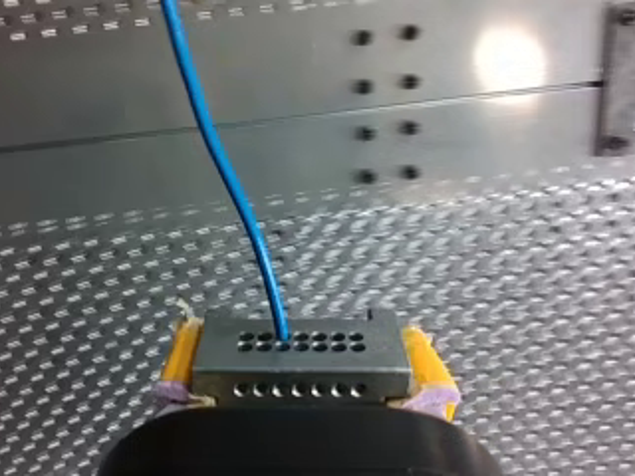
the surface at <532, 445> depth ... 491 mm
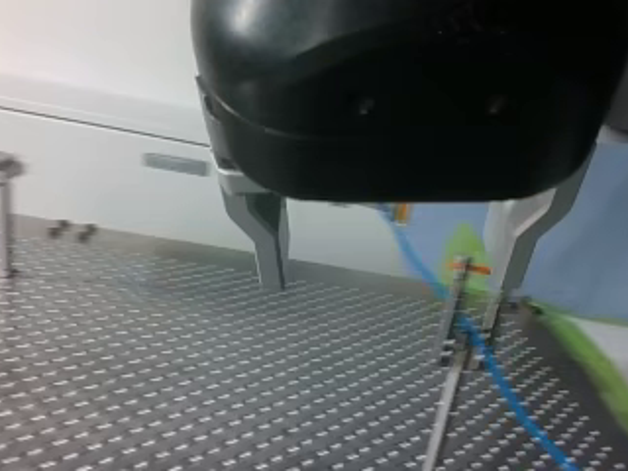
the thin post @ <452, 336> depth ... 312 mm
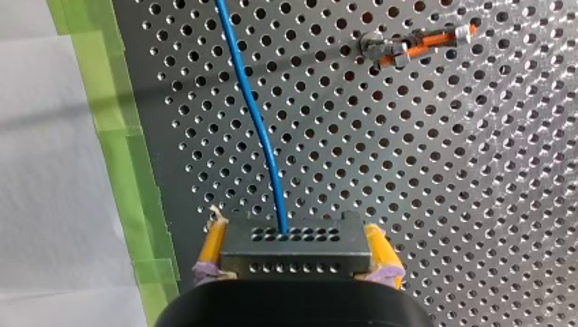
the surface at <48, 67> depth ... 343 mm
